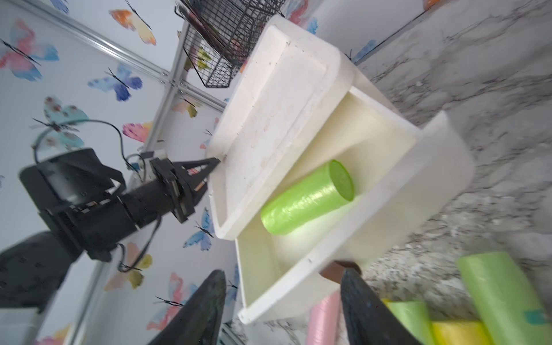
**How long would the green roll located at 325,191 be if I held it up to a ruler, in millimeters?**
130 millimeters

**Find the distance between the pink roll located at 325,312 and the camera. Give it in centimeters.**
34.3 centimeters

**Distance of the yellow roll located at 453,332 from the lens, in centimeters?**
21.5 centimeters

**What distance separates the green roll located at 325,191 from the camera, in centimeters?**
20.9 centimeters

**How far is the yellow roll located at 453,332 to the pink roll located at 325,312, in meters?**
0.182 meters

